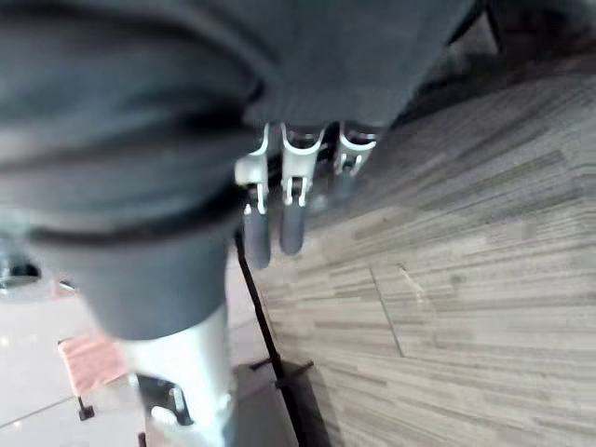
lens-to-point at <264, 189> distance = 5.1 inches
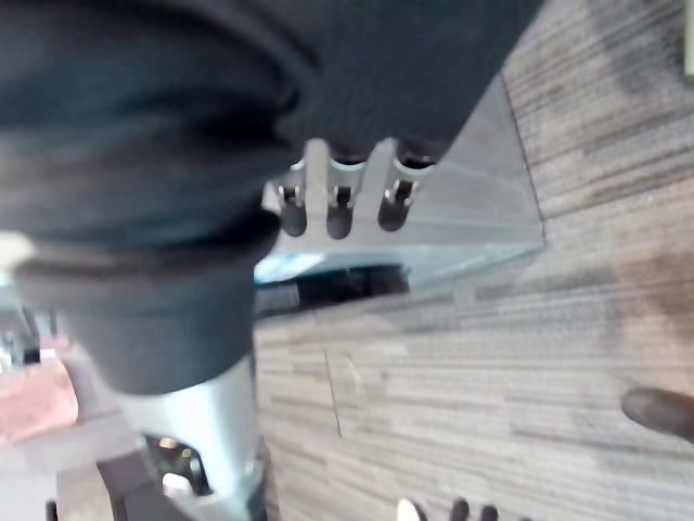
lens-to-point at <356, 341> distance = 41.7 inches
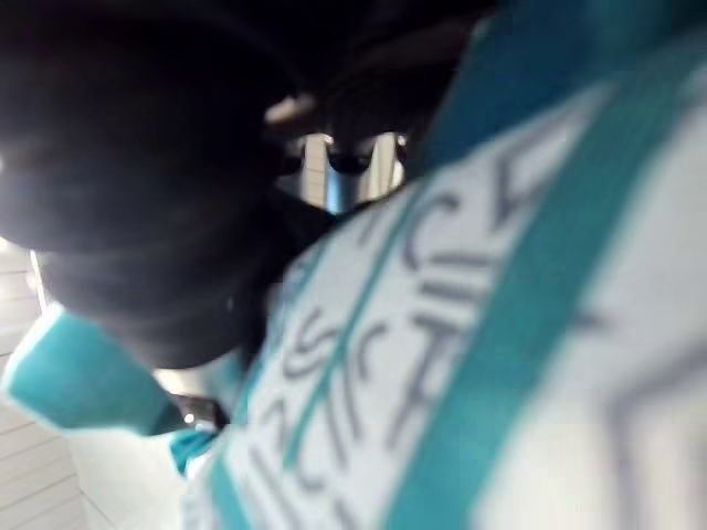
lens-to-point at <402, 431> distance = 2.4 inches
